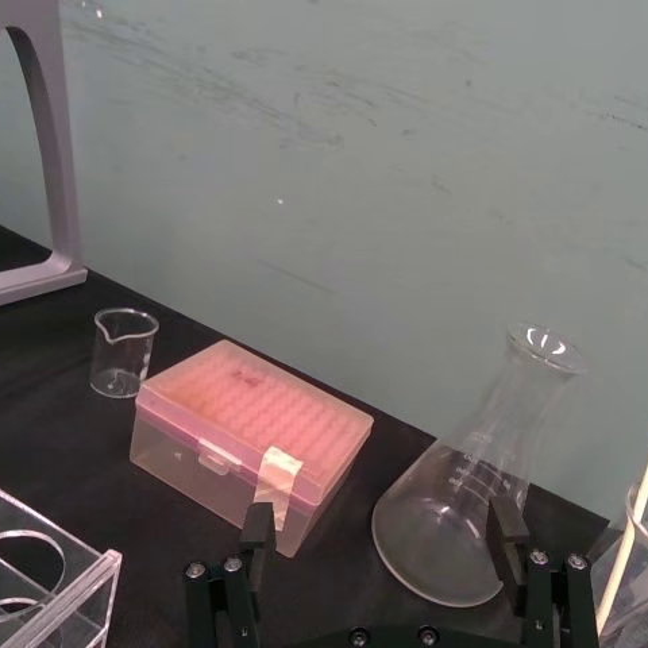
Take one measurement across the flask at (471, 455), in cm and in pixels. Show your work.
Physical size ≈ 15.3 cm
Edges: (420, 596), (519, 328)
Size in pixels = √((519 − 420)² + (596 − 328)²) = 286 px
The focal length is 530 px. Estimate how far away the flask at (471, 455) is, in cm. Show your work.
Depth = focal length × physical size / size in pixels = 530 × 15.3 / 286 = 28.4 cm
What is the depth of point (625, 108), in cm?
53.5
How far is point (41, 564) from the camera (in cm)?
23.9
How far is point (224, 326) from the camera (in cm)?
78.6
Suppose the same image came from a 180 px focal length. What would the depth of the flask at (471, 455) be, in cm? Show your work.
Depth = focal length × physical size / size in pixels = 180 × 15.3 / 286 = 9.6 cm
